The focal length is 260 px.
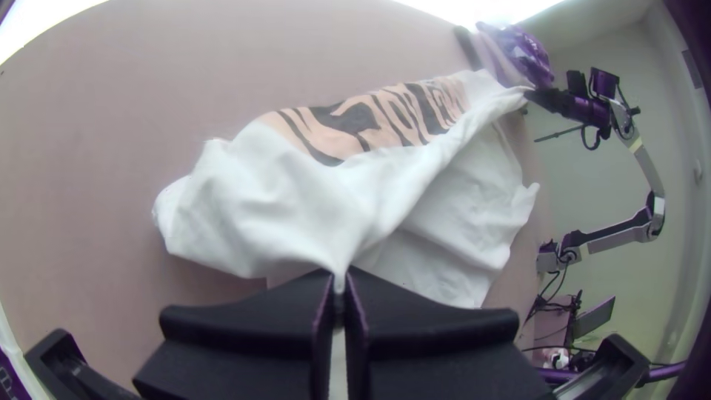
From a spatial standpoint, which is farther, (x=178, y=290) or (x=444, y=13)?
(x=444, y=13)

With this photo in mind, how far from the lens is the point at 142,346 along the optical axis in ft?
0.43

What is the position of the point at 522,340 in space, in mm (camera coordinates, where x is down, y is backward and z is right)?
(331, -436, 452)

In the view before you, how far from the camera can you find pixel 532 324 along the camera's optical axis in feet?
1.57

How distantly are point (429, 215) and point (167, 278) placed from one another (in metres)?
0.28

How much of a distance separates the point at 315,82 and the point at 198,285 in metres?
0.22

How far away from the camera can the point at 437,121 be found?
303 millimetres

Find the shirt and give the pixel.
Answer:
(275, 214)

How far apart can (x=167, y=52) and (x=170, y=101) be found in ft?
0.20

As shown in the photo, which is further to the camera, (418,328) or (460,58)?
(460,58)

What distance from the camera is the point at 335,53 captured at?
267mm

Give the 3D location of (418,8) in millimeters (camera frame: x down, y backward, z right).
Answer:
(-428, -414, 175)

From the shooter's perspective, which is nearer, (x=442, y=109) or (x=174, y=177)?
(x=174, y=177)

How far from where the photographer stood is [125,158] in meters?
0.15

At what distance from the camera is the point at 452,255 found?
30.6cm

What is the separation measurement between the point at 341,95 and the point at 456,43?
1.418 ft

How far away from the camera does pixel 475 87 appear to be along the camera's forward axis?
0.39 meters

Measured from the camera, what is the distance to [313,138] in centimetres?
21.9
